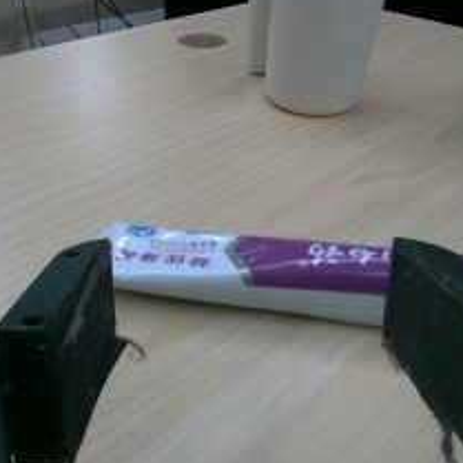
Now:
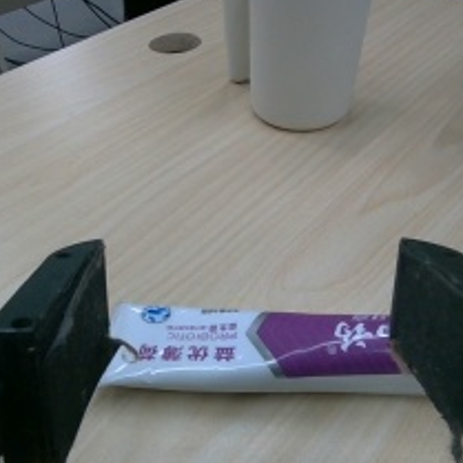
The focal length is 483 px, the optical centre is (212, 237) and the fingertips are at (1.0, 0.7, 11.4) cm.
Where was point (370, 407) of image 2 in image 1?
[337, 333]
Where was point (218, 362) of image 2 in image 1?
[192, 267]
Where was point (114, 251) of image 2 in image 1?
[114, 186]
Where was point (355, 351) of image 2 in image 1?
[326, 267]
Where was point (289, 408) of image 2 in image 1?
[257, 325]
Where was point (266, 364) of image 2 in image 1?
[239, 273]
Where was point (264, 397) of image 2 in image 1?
[235, 313]
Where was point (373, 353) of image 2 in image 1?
[344, 273]
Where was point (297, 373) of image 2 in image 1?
[268, 283]
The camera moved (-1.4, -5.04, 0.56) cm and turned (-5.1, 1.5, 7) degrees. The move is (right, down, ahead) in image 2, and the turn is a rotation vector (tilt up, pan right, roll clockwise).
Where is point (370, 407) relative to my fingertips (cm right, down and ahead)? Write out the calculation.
In image 1: (337, 333)
Lens distortion: small
Without the rotation = (337, 333) rotated by (5.1, -1.5, -7) degrees = (330, 274)
Shift in y = 274 − 407 = -133 px
Pixels from centre = 274 − 237 = 37 px
Depth = (focal length × move down − pixels from centre × move ahead) / shift = (483 × (-5.04) − 37 × 0.56) / (-133) = (-2434.32 − 20.72) / (-133) = -2455.04 / (-133) = 18.5 cm
Right of the camera = (x − centre x) × depth / focal length = (370 − 212) × 18.5 / 483 = 6.1 cm
Down from the camera = (y − centre y) × depth / focal length = (407 − 237) × 18.5 / 483 = 6.5 cm
From the fingertips = (right, down, depth) − fingertips = (6.1, 6.5, 18.5) − (1.0, 0.7, 11.4) = (5.1, 5.8, 7.1) cm
Between the fingers? no
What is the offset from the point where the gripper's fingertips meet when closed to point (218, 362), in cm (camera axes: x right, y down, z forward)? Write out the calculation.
In image 1: (192, 267)
Lens distortion: small
Without the rotation = (192, 267) rotated by (5.1, -1.5, -7) degrees = (181, 227)
Shift in y = 227 − 362 = -135 px
Pixels from centre = 227 − 237 = -10 px
Depth = (focal length × move down − pixels from centre × move ahead) / shift = (483 × (-5.04) − (-10) × 0.56) / (-135) = (-2434.32 − (-5.6)) / (-135) = -2428.72 / (-135) = 18.0 cm
Right of the camera = (x − centre x) × depth / focal length = (218 − 212) × 18.0 / 483 = 0.2 cm
Down from the camera = (y − centre y) × depth / focal length = (362 − 237) × 18.0 / 483 = 4.7 cm
From the fingertips = (right, down, depth) − fingertips = (0.2, 4.7, 18.0) − (1.0, 0.7, 11.4) = (-0.8, 4.0, 6.6) cm
Between the fingers? no
